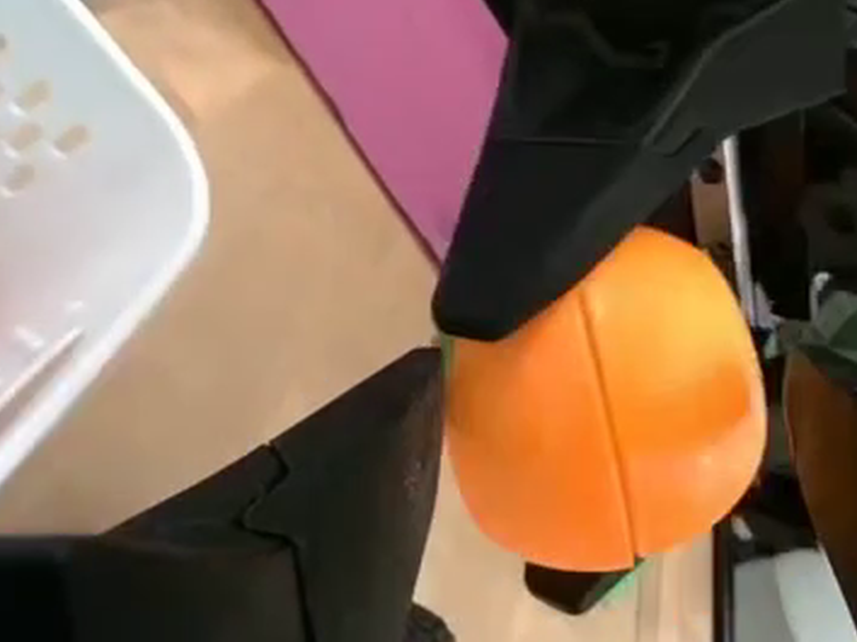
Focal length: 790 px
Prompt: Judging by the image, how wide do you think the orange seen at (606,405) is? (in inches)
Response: About 1.9 in.

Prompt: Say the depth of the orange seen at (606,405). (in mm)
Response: About 108 mm.

